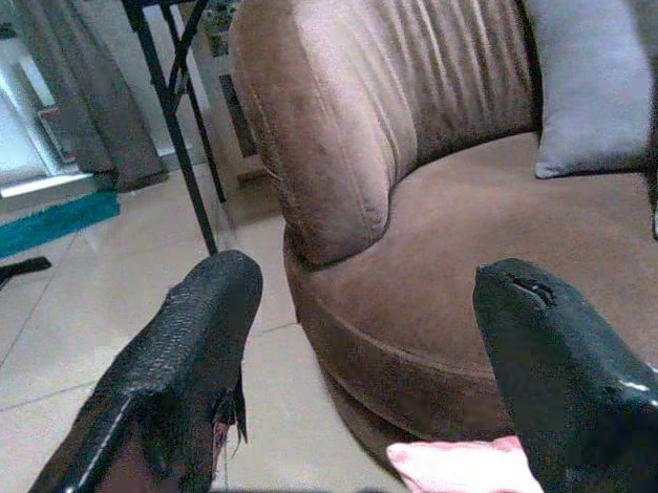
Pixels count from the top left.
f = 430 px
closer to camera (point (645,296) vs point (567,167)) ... Point (645,296).
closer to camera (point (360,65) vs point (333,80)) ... Point (333,80).
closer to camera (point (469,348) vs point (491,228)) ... Point (469,348).
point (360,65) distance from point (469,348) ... 0.401 m.
